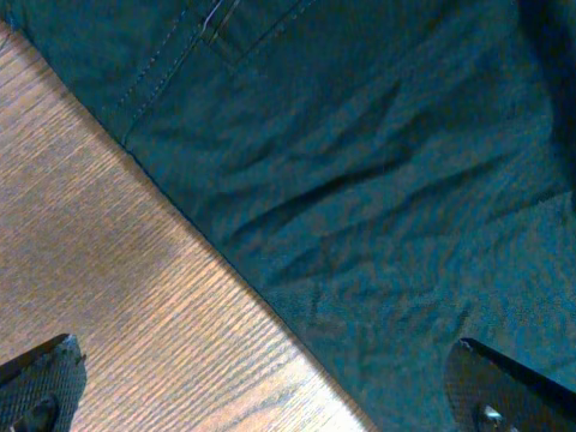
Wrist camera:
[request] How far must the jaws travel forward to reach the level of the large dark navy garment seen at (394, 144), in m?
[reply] 0.131m
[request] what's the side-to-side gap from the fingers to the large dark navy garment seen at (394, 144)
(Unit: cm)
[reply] 6.8cm to the right
